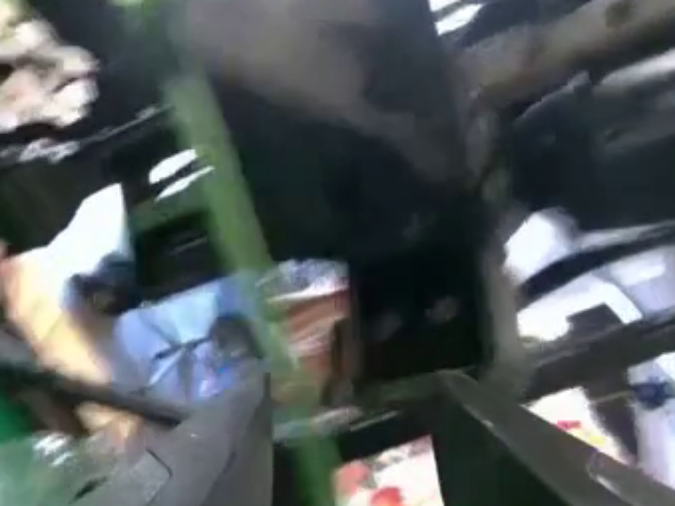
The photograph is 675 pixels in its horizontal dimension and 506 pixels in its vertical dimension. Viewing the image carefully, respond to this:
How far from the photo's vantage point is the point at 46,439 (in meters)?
0.52

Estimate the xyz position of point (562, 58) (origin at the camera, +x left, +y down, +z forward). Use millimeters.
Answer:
(-56, -49, 170)

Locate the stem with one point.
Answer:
(233, 226)

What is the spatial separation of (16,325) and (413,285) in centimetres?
55.5

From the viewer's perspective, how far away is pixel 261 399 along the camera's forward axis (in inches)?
3.55

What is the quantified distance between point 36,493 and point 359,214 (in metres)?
0.46

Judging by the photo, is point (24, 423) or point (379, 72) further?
point (24, 423)

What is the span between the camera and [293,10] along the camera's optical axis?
0.488 ft

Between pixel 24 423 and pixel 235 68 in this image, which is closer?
pixel 235 68

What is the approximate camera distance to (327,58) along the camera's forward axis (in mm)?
150

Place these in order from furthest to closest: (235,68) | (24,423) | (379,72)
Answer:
(24,423) → (379,72) → (235,68)

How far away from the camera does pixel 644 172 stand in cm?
18.2

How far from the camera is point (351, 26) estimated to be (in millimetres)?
158

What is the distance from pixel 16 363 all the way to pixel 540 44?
57.3 centimetres

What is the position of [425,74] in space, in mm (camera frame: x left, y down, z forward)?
(-21, -44, 165)

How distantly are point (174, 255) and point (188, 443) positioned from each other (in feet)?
0.50

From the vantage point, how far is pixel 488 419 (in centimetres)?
8.4

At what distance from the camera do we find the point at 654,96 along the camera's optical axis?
0.17 metres
